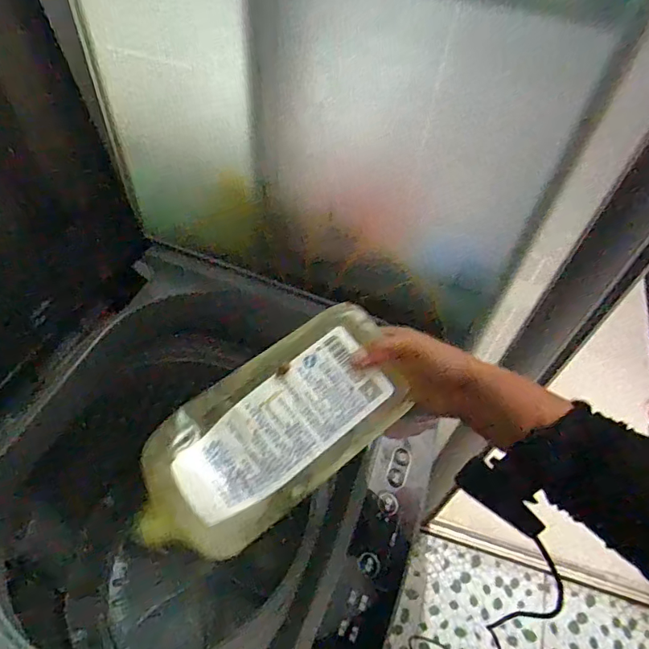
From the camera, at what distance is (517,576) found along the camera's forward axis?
123.3cm

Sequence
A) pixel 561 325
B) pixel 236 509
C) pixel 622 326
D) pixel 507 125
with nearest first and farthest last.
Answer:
pixel 236 509, pixel 507 125, pixel 561 325, pixel 622 326

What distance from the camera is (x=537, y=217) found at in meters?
0.563

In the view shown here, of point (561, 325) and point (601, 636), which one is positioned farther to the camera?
point (601, 636)

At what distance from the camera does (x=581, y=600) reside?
1205 millimetres

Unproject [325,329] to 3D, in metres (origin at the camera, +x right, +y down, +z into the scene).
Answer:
(0.001, 0.004, 0.409)

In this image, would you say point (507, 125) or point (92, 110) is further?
point (92, 110)

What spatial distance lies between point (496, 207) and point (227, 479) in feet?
1.412

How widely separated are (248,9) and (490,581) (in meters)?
1.292

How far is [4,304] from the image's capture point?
0.520 metres

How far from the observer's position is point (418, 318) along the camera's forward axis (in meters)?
0.697

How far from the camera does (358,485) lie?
497 mm

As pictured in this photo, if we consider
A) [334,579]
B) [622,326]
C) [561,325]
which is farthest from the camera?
[622,326]

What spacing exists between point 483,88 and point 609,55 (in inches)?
4.47

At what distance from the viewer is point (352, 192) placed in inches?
25.27

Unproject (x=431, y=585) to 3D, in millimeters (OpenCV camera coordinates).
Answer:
(265, 645, 1212)

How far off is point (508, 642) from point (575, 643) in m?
0.164

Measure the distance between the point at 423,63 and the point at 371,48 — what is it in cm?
5.7

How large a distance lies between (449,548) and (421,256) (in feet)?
2.996

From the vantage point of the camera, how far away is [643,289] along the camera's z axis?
152.9 cm

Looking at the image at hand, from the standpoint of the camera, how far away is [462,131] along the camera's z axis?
0.546 meters

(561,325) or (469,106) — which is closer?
(469,106)

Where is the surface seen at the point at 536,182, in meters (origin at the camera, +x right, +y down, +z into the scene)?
(0.228, -0.153, 0.537)
